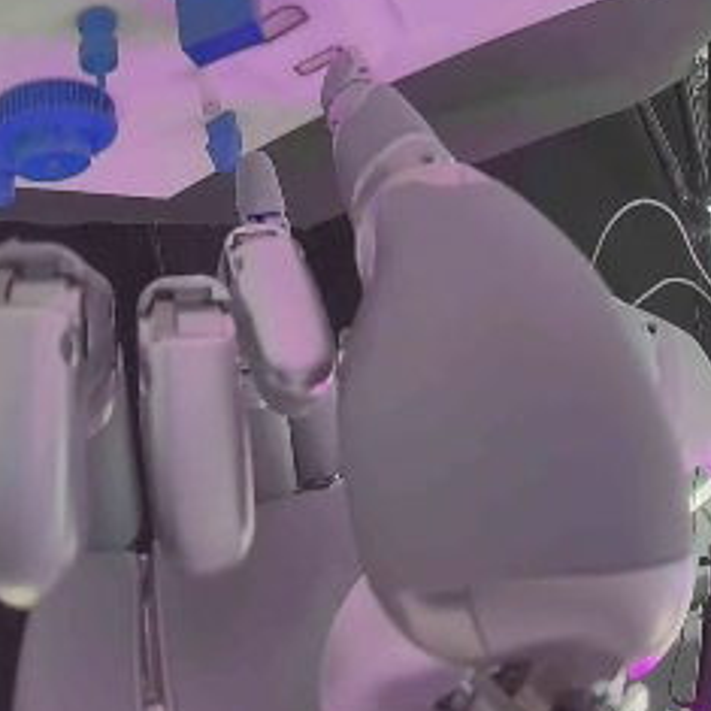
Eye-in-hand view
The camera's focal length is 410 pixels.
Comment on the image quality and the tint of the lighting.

Slightly blurry, with a pinkish-purple tint.

How far is point x=322, y=170 from the small blue toothed wheel located at x=37, y=125 (millimetres)? No need to be exact. Just the number.

289

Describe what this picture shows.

A grey robotic hand reaches toward a pale surface holding a blue gear and other small blue parts, with dark surroundings and white cables behind it.

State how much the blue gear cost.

I can't tell the gear's price from a photo.

how much deeper in the frame is point x=546, y=110 than point x=488, y=19
Give it in millimetres. No need to be exact. Just the number.

213

What's the z-distance of the small blue toothed wheel located at x=37, y=125 from the camera (millimetres)? No need to be exact. Just the number.

125

